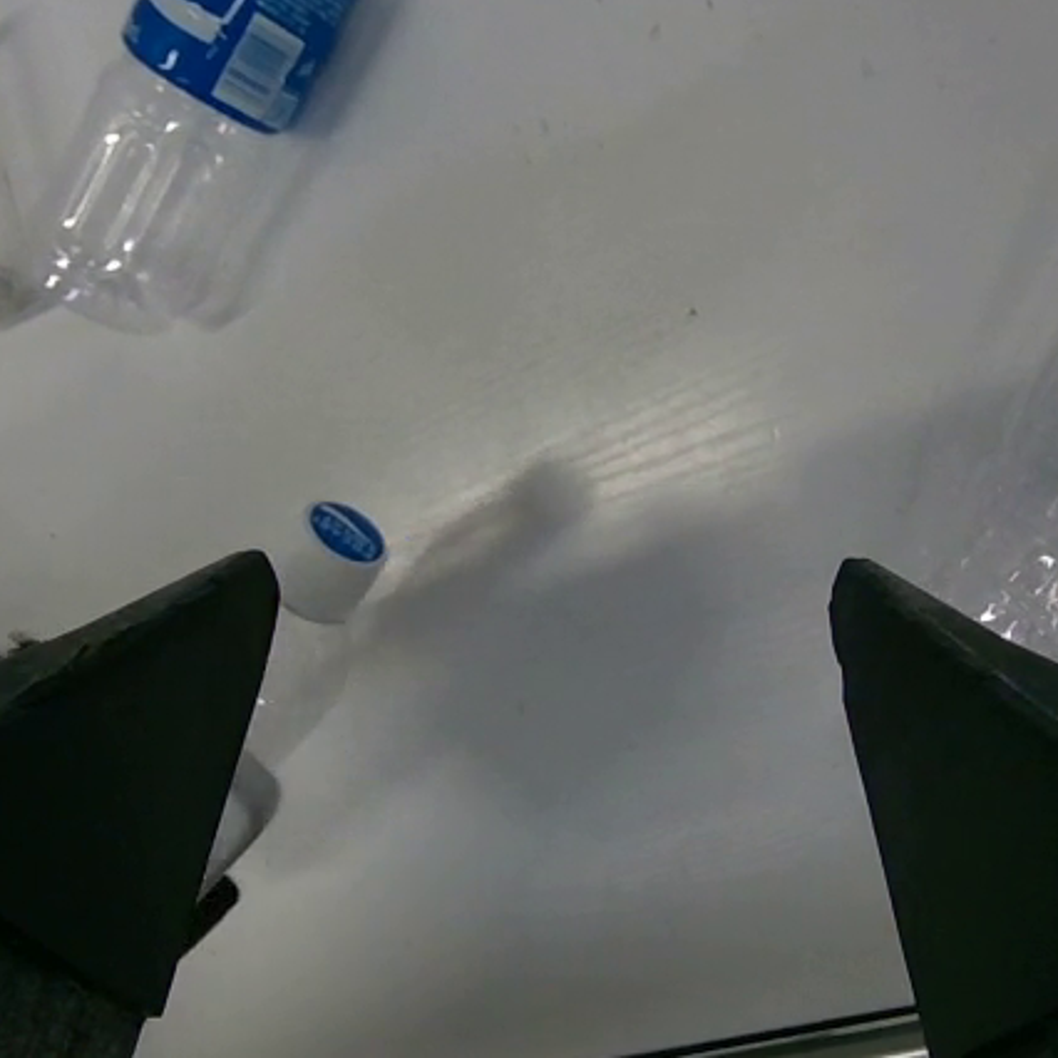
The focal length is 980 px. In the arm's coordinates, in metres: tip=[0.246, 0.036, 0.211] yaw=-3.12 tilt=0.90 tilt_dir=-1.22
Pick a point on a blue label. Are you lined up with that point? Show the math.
Blue label: at (247, 3)
Where the gripper would land if lowered vertically: (790, 490)
Error right in the picture: about -0.172 m
Error up in the picture: about 0.164 m
Picture right, in the arm's axes = (cos(yaw), sin(yaw)) = (cos(-3.12), sin(-3.12)) = (-1.000, -0.022)
Picture up, in the arm's axes = (-sin(yaw), cos(yaw)) = (0.022, -1.000)
Move = error right * picture right + error up * picture up = -0.172 * (-1.000, -0.022) + 0.164 * (0.022, -1.000) = (0.176, -0.160) m
Goal = tip + move = (0.246, 0.036) + (0.176, -0.160) = (0.422, -0.124) m
Length of the move = sqrt(0.176^2 + (-0.160)^2) = 0.238 m
Lined up (within 0.02 m)? 0.238 >= 0.02, so no
